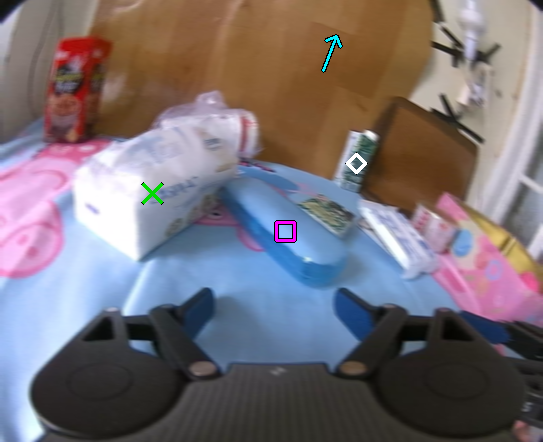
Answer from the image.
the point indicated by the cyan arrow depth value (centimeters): 38.2
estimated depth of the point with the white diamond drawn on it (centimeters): 47.4
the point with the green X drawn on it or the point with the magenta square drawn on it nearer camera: point with the green X drawn on it
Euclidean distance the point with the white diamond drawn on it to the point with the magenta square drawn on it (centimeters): 34.3
